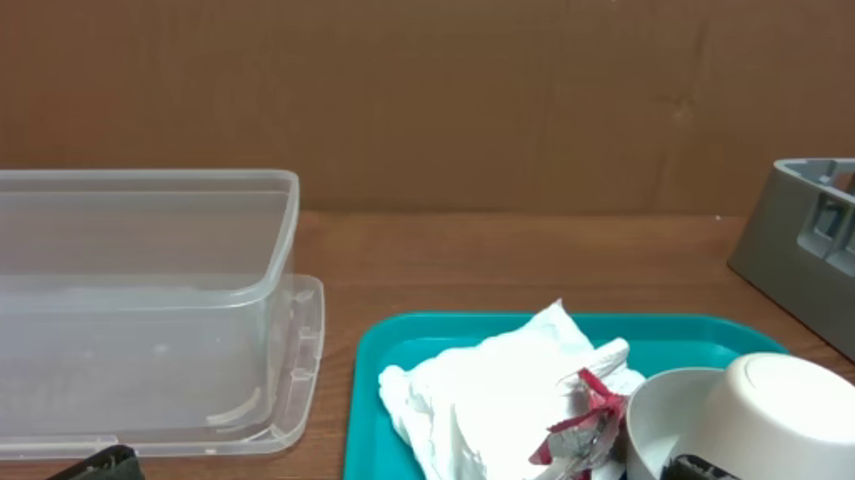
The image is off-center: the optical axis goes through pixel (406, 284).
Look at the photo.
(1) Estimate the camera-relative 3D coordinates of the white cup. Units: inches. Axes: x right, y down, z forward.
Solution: (5.9, 2.3, 8.5)
